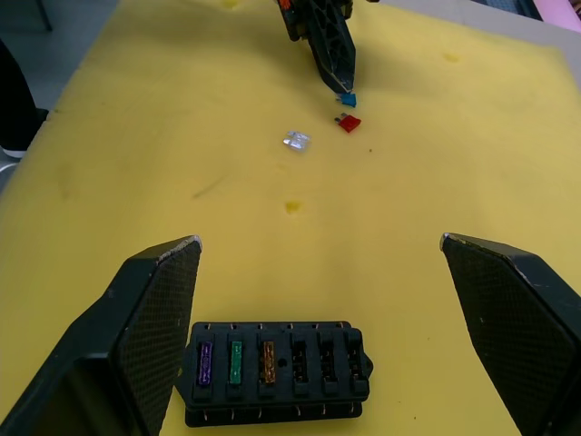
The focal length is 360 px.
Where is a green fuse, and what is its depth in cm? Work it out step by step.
Location: (237, 345)
Edge pixels: (235, 384), (236, 342)
Size in the image = √((236 - 235)² + (384 - 342)²) = 42 px
Real size ≈ 1.9 cm
Distance = focal length × real size / size in the image = 360 × 1.9 / 42 = 16.3 cm
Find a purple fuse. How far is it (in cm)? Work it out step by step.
Location: (204, 376)
Edge pixels: (204, 385), (205, 342)
Size in the image = √((205 - 204)² + (385 - 342)²) = 43 px
Real size ≈ 2.0 cm
Distance = focal length × real size / size in the image = 360 × 2.0 / 43 = 16.7 cm
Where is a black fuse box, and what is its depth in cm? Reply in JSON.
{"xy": [249, 372], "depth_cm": 17.6}
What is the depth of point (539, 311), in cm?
6.4
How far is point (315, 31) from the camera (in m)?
0.316
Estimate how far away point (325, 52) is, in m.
0.317
